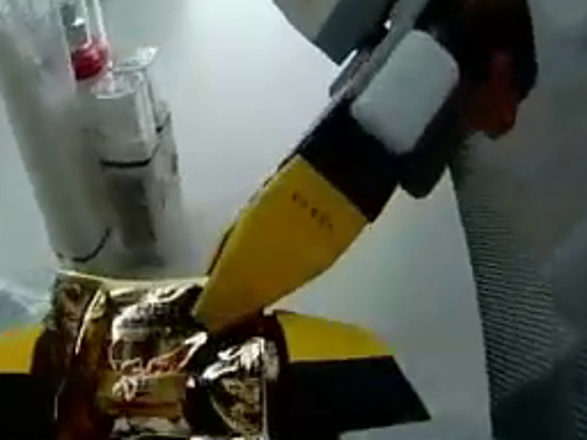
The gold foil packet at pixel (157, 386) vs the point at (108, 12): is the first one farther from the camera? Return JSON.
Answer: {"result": false}
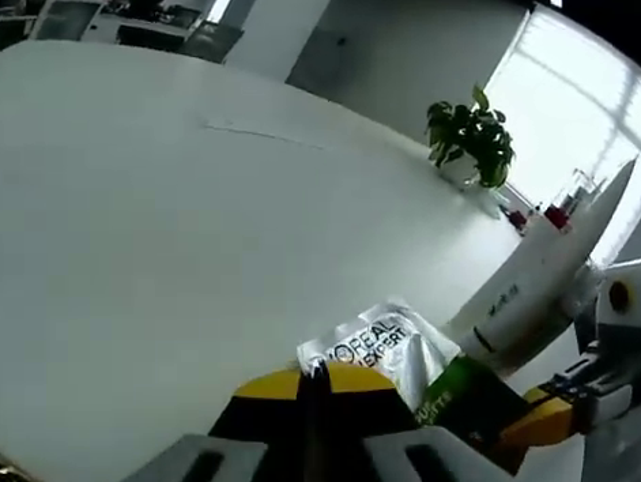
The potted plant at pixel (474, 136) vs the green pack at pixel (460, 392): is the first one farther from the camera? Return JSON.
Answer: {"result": true}
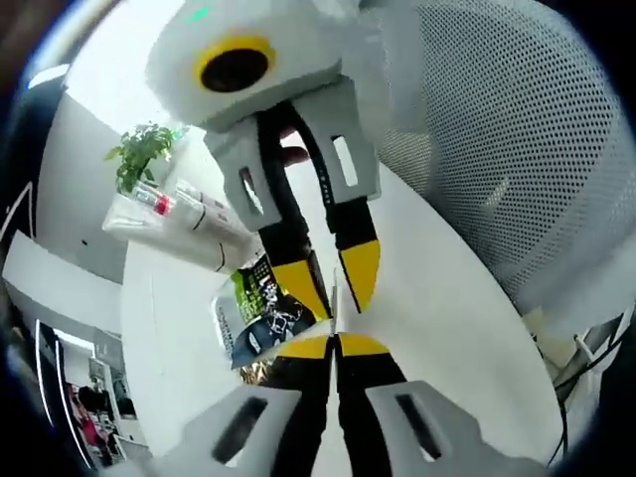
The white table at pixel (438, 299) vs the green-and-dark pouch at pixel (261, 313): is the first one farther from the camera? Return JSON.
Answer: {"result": false}
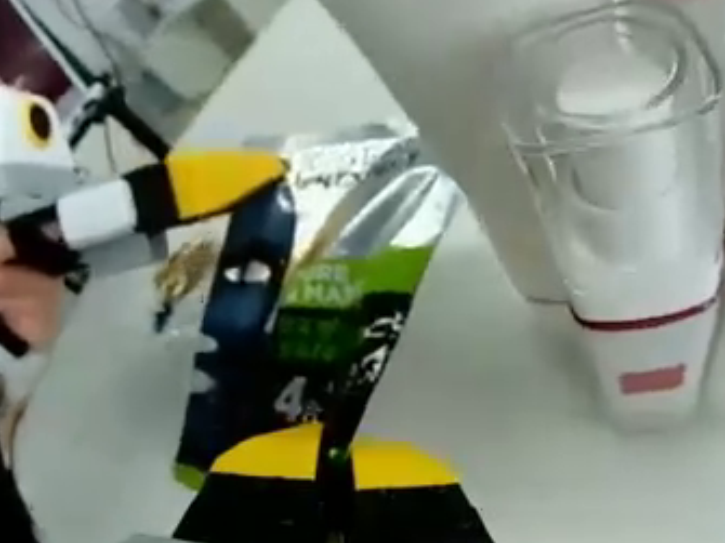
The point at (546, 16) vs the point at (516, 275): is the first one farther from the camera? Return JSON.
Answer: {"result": false}
